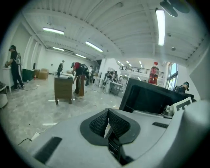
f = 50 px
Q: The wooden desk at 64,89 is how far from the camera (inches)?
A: Roughly 40.1 inches.
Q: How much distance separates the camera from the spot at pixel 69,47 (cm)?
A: Roughly 312.3 centimeters.
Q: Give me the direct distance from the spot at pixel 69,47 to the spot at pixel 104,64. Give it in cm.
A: Roughly 355.4 centimeters.
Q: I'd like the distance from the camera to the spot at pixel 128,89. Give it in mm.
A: Roughly 298 millimeters.
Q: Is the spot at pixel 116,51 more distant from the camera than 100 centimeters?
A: Yep.
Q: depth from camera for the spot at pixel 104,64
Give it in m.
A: Roughly 4.116 meters.
